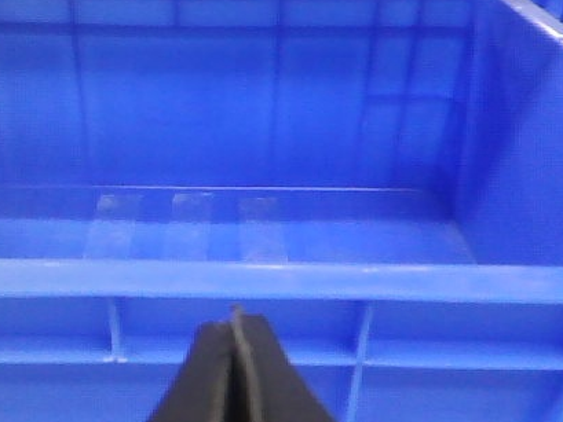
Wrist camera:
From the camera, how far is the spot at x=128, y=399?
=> 20.3 cm
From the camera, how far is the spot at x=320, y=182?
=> 52.3 cm
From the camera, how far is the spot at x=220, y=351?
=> 9.9 cm
